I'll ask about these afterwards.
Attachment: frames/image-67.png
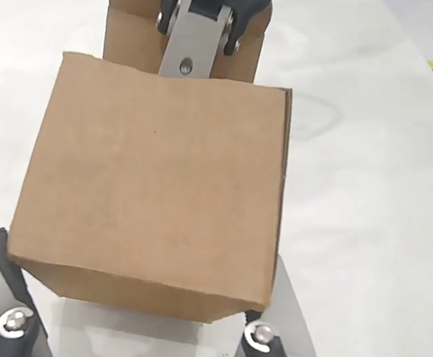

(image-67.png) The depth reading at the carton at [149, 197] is 3.9 inches.
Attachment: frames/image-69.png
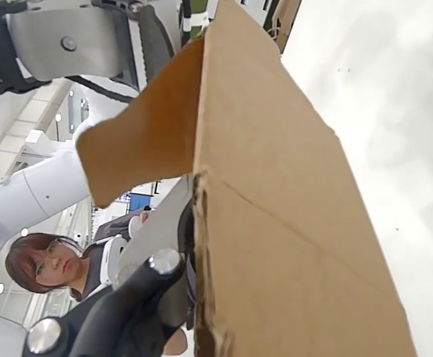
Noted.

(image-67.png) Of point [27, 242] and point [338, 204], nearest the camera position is point [27, 242].
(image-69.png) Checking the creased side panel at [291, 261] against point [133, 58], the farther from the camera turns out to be point [133, 58].
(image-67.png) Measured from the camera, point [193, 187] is 4.1 inches away.
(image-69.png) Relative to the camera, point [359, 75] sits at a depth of 14.4 inches.
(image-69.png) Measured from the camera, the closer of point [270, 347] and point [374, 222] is point [270, 347].
